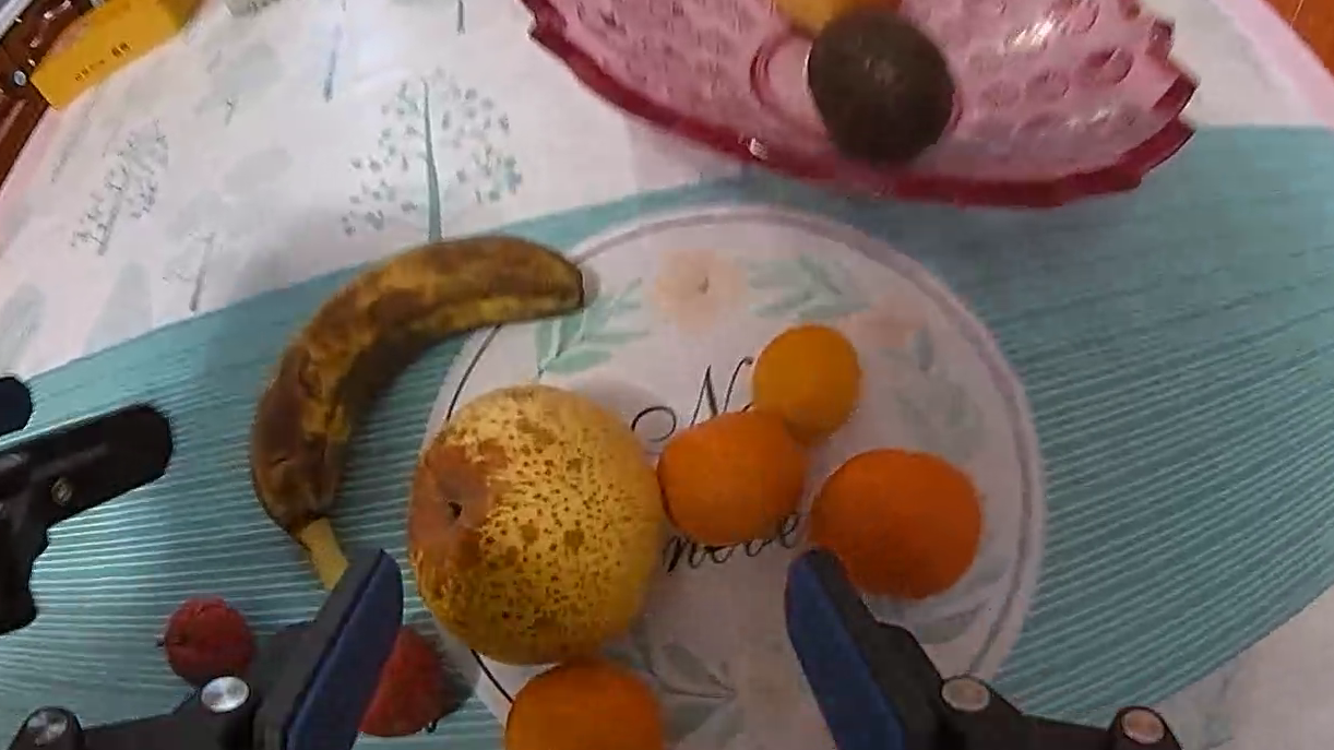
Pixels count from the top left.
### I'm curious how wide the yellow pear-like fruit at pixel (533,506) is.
around 6 cm

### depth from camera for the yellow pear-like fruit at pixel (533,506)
around 14 cm

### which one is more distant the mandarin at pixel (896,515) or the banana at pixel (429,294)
the banana

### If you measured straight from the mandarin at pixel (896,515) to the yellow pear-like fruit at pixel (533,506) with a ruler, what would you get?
around 9 cm

